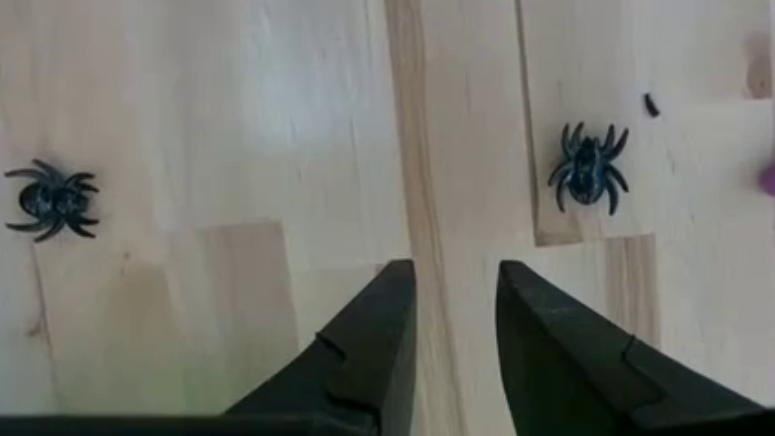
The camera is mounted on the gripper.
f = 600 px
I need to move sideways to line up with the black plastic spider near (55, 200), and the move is 0.131m to the left.
